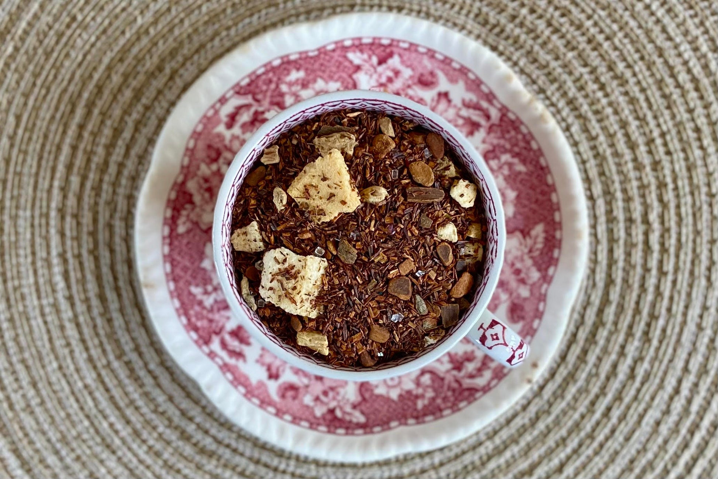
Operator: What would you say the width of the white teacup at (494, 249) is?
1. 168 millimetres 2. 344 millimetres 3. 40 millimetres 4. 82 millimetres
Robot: 4
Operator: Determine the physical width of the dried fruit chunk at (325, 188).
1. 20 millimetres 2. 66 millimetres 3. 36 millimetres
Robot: 1
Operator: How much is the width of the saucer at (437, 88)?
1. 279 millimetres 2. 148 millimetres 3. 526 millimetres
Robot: 2
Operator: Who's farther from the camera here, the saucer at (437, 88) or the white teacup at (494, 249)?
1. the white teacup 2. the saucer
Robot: 2
